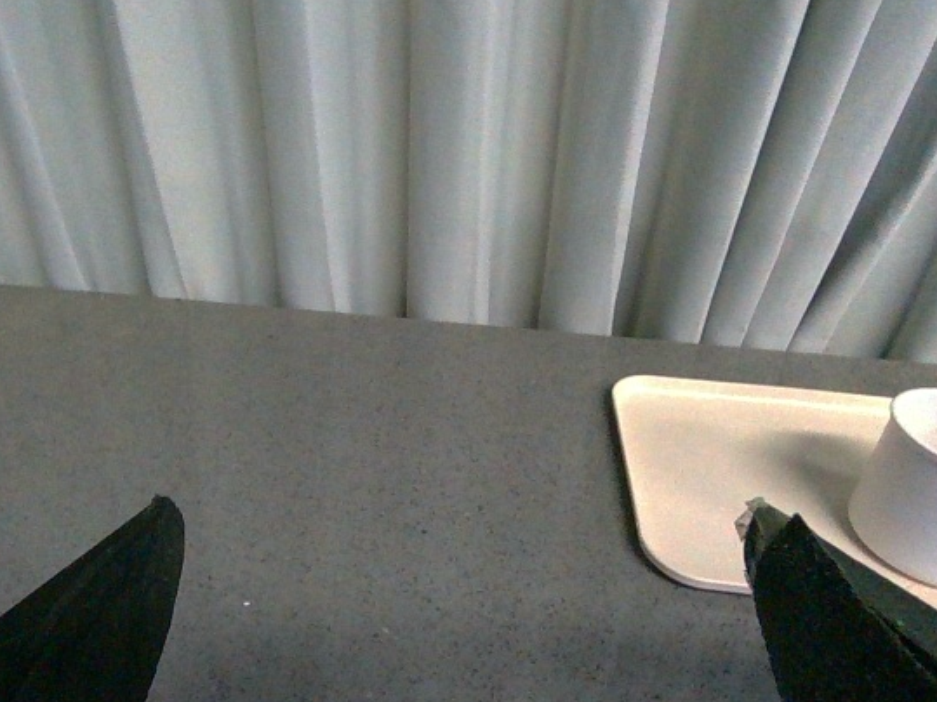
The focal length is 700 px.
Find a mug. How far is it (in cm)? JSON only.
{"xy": [901, 506], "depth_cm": 38.6}
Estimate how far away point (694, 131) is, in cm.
56.4
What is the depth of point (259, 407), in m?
0.567
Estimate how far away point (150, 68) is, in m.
0.586
